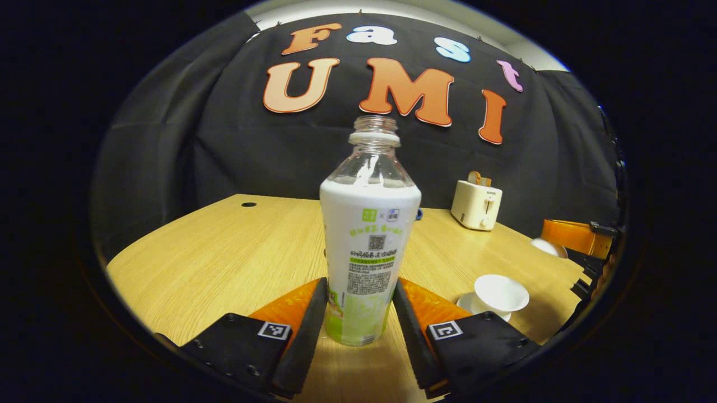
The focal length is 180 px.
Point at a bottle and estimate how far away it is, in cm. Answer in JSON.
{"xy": [369, 193], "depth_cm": 8.2}
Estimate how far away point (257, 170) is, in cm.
61.8
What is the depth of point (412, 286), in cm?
12.0
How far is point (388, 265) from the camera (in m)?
0.097
